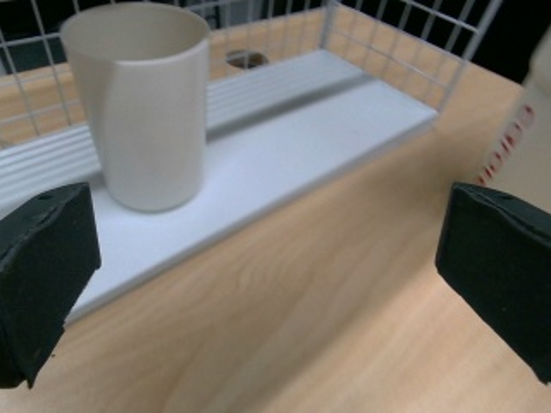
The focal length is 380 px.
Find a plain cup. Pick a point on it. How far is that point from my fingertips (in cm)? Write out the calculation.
Where the fingertips would meet: pixel (274, 213), depth ~ 11.2 cm
Plain cup: pixel (138, 104), depth ~ 18.1 cm
Forward = object depth - fingertip depth = 18.1 - 11.2 = 6.9 cm
Right of the fingertips ~ -6.0 cm
Down from the fingertips ~ -5.2 cm
Total distance = sqrt(forward**2 + right**2 + down**2) = sqrt(6.9**2 + (-6.0)**2 + (-5.2)**2) = 10.5 cm
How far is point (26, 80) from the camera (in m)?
0.392
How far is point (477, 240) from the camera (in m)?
0.078
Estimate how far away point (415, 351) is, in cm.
20.8
